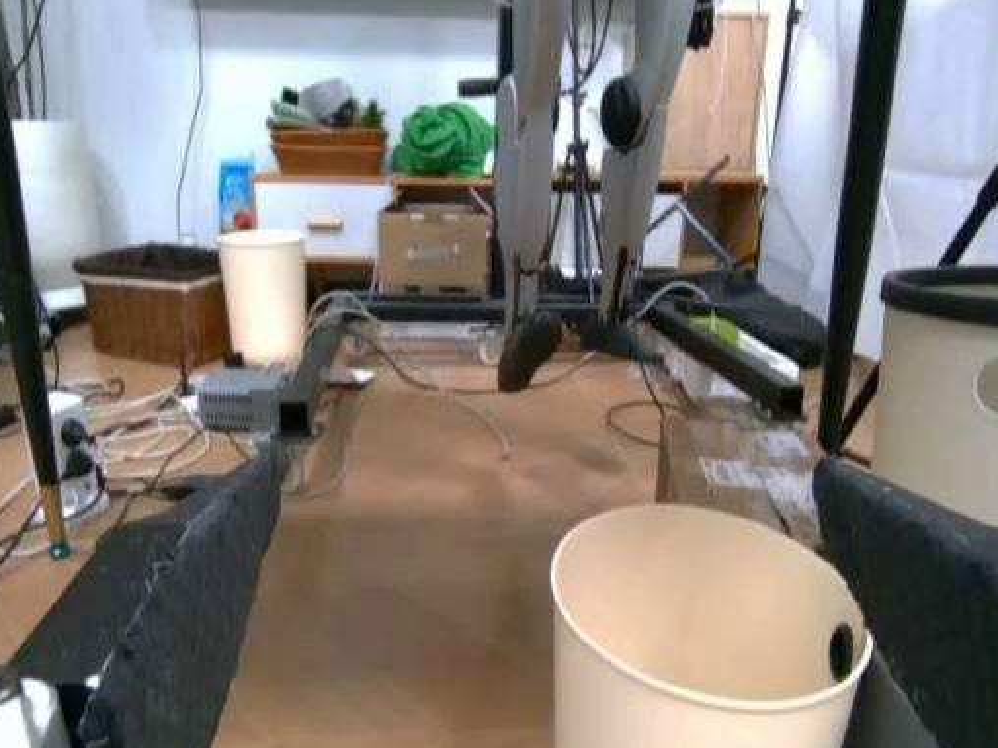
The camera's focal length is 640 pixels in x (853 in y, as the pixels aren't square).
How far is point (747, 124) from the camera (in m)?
2.27
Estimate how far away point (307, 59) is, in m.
2.36
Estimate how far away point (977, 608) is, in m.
0.08
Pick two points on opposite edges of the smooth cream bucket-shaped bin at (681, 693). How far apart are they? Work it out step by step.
Real size: about 19.6 cm
Edges: (554, 695), (853, 692)
Size in pixels = sqrt((853 - 554)^2 + (695 - 692)^2) = 299 px
